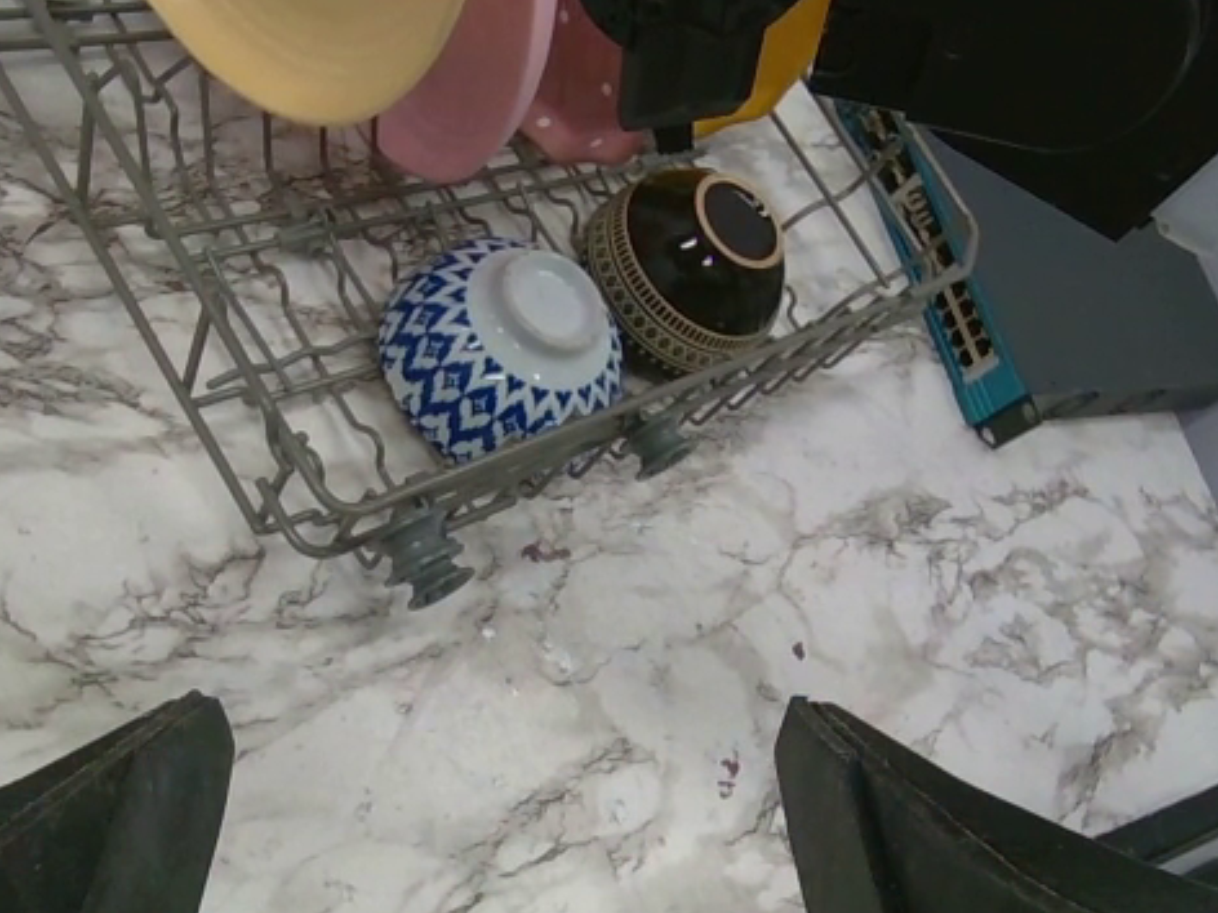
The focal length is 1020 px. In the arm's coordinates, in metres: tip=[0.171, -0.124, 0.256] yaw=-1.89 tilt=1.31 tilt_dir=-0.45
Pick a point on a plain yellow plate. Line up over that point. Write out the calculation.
Plain yellow plate: pixel (323, 45)
Spot straight below the gripper: (219, 903)
Gap right in the image ≈ -0.017 m, ignoring height (the point only appears right of the landing spot because of the viewpoint)
Gap up in the image ≈ 0.309 m
Image right, in the arm's axes = (cos(yaw), sin(yaw)) = (cos(-1.89), sin(-1.89)) = (-0.314, -0.949)
Image up, in the arm's axes = (-sin(yaw), cos(yaw)) = (0.949, -0.314)
Move = gap right × image right + gap up × image up = -0.017 × (-0.314, -0.949) + 0.309 × (0.949, -0.314) = (0.299, -0.081) m
New position = tip + move = (0.171, -0.124) + (0.299, -0.081) = (0.470, -0.205) m
Distance to move = √(0.299² + (-0.081)²) = 0.310 m
Lined up before moving (within 0.02 m)? 0.310 ≥ 0.02, so no
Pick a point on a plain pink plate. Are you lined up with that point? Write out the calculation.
Plain pink plate: pixel (463, 114)
Spot straight below the gripper: (219, 903)
Gap right in the image ≈ 0.048 m
Gap up in the image ≈ 0.320 m
Image right, in the arm's axes = (cos(yaw), sin(yaw)) = (cos(-1.89), sin(-1.89)) = (-0.314, -0.949)
Image up, in the arm's axes = (-sin(yaw), cos(yaw)) = (0.949, -0.314)
Move = gap right × image right + gap up × image up = 0.048 × (-0.314, -0.949) + 0.320 × (0.949, -0.314) = (0.289, -0.146) m
New position = tip + move = (0.171, -0.124) + (0.289, -0.146) = (0.460, -0.270) m
Distance to move = √(0.289² + (-0.146)²) = 0.324 m
Lined up (within 0.02 m)? 0.324 ≥ 0.02, so no
